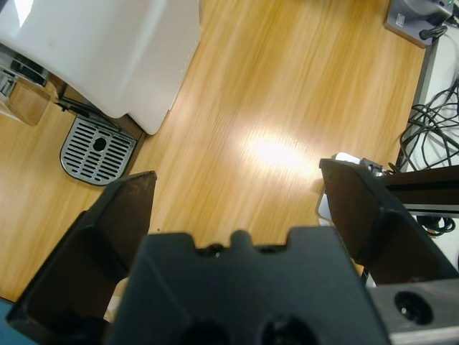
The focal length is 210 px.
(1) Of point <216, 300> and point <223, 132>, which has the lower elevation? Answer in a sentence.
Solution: It's point <223, 132>.
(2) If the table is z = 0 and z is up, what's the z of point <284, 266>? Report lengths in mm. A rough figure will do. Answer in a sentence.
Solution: It's 274 mm up.
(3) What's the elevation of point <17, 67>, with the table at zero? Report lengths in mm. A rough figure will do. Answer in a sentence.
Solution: It's 176 mm up.
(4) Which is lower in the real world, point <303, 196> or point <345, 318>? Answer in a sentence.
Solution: Point <303, 196> is lower.
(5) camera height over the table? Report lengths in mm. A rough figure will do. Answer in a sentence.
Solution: The camera is at 322 mm.
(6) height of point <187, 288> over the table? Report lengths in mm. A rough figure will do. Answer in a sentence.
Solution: It's 274 mm up.
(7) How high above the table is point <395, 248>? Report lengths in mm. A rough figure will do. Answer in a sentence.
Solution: Its height is 255 mm.
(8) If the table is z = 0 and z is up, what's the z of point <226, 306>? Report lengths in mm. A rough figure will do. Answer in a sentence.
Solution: Its height is 278 mm.
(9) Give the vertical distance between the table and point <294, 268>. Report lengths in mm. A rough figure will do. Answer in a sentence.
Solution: Its height is 275 mm.
